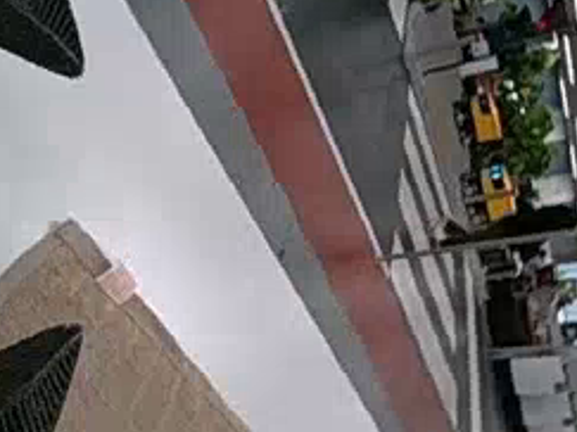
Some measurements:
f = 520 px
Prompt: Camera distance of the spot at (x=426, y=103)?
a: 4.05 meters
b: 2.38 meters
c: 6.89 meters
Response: c

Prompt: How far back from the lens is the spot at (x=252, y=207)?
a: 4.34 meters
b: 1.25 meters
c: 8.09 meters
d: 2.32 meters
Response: d

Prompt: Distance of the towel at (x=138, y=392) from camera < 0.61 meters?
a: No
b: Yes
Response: b

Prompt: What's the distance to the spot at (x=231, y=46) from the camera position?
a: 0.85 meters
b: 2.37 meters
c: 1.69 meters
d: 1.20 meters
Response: b

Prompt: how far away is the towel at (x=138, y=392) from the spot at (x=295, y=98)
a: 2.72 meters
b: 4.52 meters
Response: a

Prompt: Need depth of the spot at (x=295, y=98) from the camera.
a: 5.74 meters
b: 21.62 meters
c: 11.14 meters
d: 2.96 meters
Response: d

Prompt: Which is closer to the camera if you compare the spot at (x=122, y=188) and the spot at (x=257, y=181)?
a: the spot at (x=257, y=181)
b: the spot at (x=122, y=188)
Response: b

